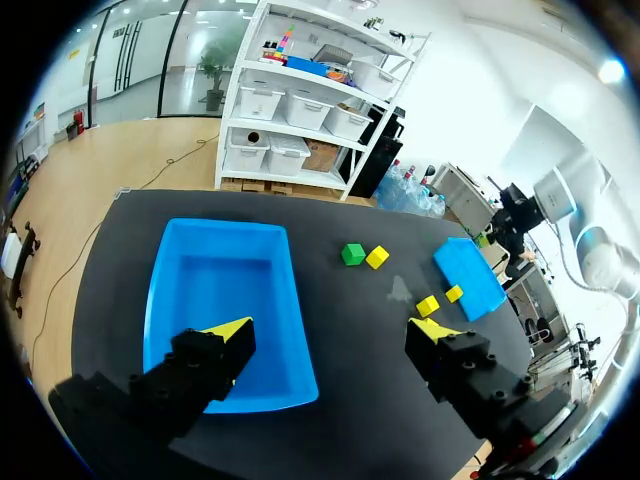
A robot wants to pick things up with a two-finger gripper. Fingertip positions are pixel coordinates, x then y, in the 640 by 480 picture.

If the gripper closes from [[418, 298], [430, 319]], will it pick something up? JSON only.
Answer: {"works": true}

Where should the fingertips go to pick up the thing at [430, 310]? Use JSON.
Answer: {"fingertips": [[419, 296], [431, 320]]}

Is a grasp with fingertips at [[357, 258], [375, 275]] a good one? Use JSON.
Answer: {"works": false, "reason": "misses"}

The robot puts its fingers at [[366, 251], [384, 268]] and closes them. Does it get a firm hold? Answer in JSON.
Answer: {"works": true}

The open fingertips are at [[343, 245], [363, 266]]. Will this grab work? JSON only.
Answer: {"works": true}

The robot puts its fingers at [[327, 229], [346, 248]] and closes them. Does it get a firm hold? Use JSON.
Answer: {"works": false, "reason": "finger_hits_object"}

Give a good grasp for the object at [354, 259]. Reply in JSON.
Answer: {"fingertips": [[343, 244], [355, 271]]}

